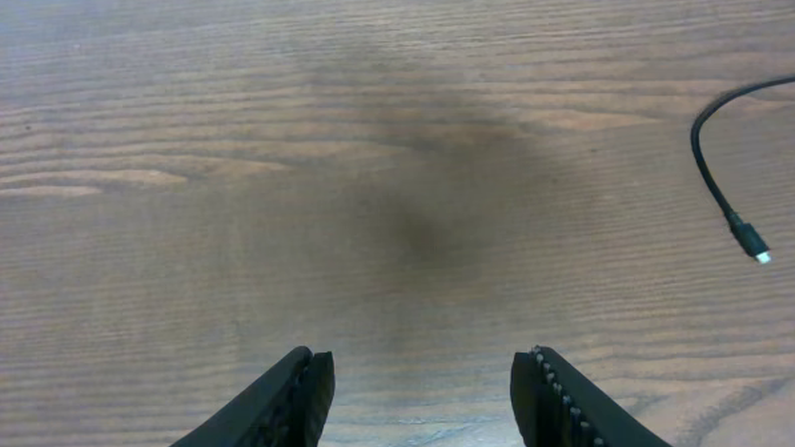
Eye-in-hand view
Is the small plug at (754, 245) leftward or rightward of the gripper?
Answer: right
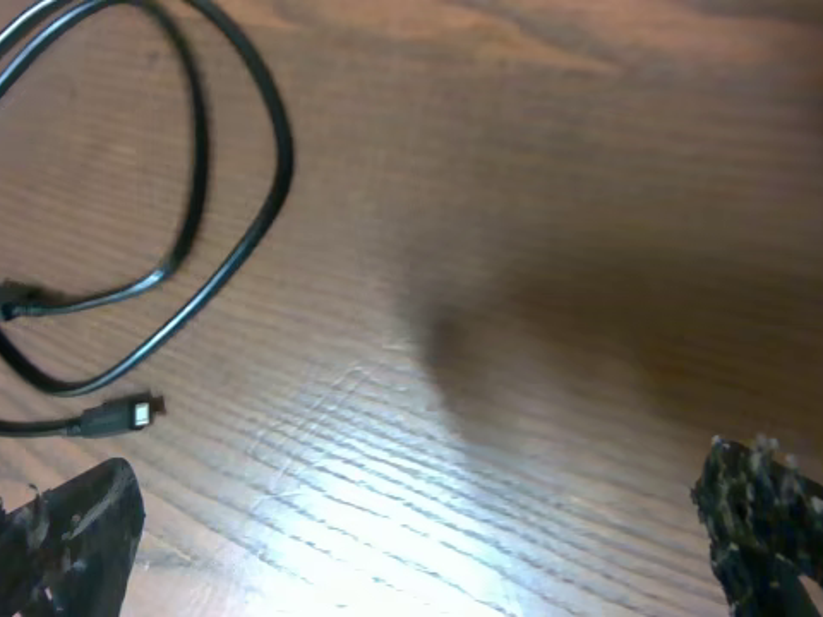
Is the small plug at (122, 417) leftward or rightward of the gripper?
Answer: left
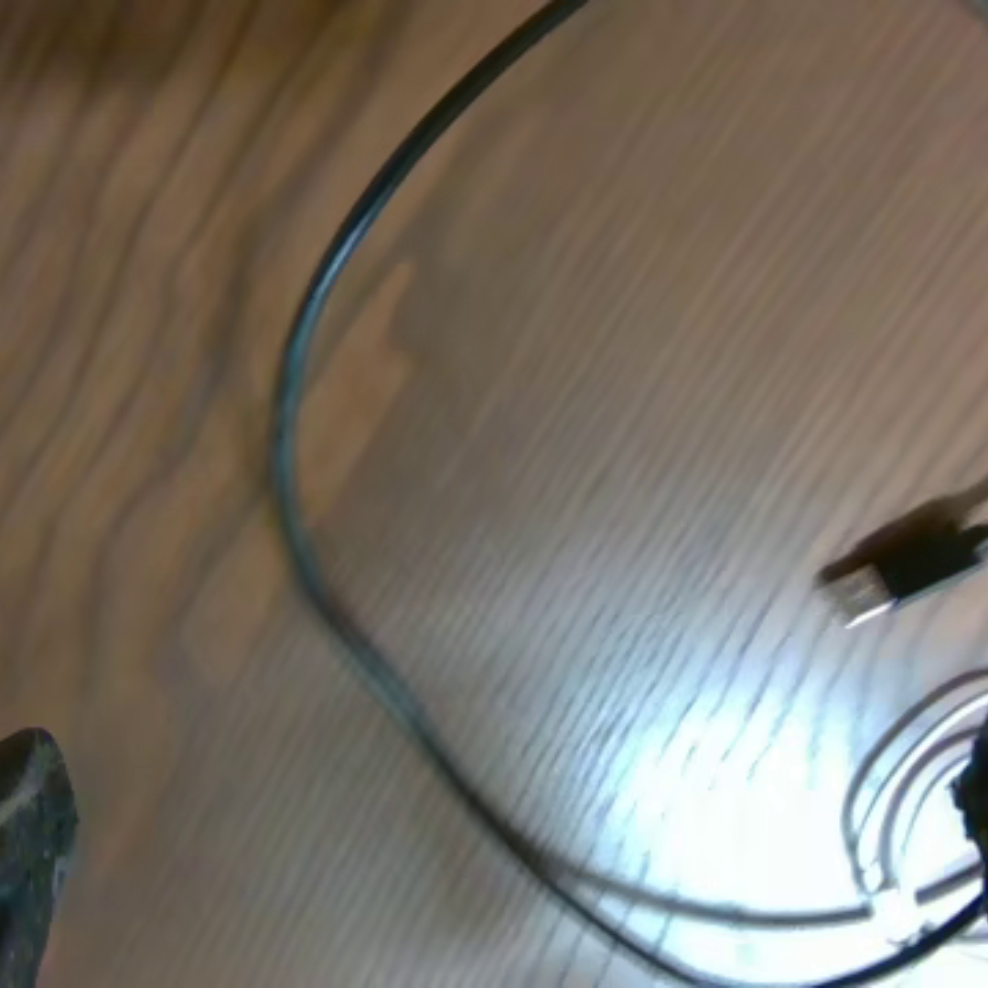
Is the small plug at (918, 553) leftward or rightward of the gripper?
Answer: right
